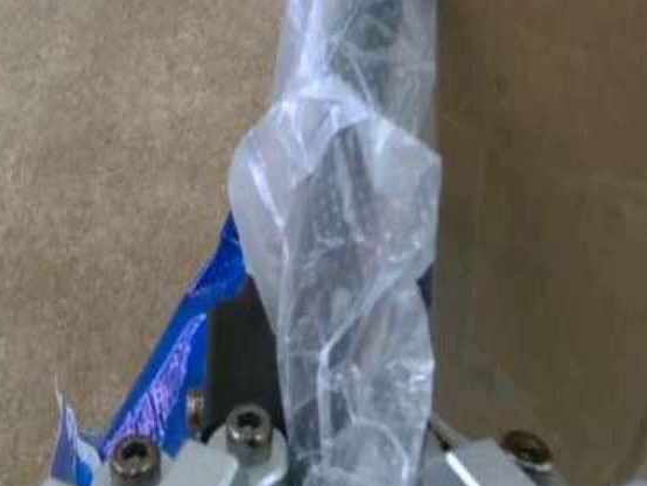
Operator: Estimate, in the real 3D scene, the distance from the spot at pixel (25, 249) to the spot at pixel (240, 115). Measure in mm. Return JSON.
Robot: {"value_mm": 203}
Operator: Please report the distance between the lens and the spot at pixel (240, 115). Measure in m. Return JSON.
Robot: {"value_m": 0.51}
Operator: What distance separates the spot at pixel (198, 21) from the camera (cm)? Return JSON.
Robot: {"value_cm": 54}
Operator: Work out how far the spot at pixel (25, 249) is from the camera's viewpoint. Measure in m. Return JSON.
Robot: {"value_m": 0.42}
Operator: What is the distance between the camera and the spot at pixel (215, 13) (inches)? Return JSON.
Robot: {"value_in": 21}
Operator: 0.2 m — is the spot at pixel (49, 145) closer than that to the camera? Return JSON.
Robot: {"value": false}
